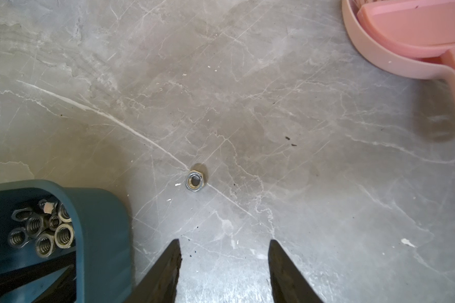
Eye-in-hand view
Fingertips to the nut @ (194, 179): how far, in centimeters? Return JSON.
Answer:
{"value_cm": 9.1}
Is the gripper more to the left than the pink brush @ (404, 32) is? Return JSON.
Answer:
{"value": true}
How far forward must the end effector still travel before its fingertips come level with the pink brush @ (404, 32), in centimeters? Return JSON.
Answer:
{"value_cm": 11.5}
